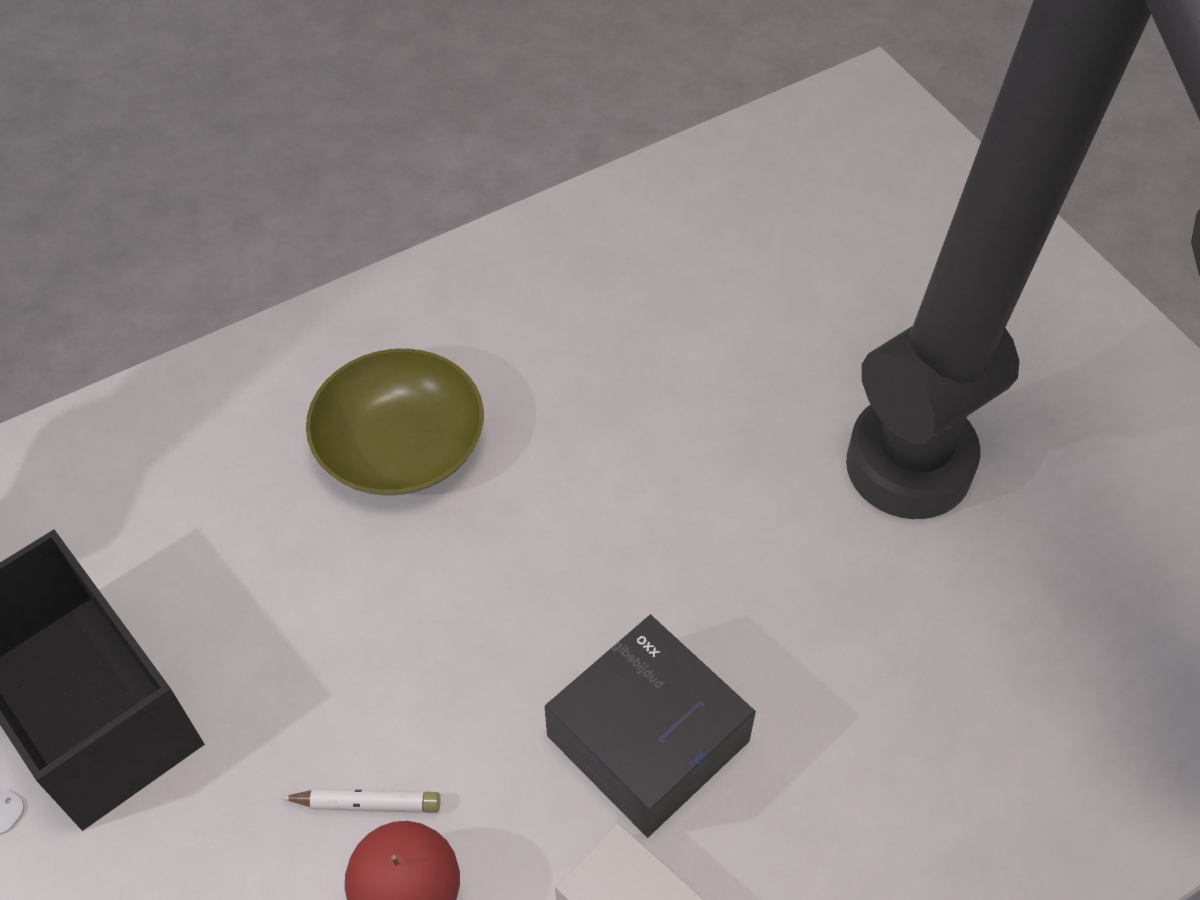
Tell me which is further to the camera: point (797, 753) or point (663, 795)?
point (797, 753)

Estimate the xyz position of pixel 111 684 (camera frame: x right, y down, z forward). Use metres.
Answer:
(-0.316, 0.151, 0.913)

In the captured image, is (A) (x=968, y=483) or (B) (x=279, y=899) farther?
(A) (x=968, y=483)

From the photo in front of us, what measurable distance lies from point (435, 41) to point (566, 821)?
1.924m

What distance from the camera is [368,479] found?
0.995 m

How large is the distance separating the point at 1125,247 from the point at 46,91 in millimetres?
1825

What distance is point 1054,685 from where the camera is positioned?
0.913m

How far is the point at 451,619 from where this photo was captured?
94.2 centimetres

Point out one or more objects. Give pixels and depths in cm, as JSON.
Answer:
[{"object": "marker", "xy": [368, 800], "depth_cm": 85.9}, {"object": "box", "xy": [649, 724], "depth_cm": 84.7}]

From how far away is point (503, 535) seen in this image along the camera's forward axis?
0.978 meters

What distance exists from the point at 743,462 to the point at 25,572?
48.4 centimetres

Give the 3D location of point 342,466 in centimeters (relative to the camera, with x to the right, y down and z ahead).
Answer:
(-18.2, 1.2, 99.7)

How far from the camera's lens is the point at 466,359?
106.4cm

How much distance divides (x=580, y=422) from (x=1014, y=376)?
308 mm

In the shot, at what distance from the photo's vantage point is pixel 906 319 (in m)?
1.084

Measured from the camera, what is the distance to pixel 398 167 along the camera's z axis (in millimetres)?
2338

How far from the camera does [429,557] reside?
0.968 meters

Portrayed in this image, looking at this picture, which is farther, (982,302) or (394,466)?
(394,466)
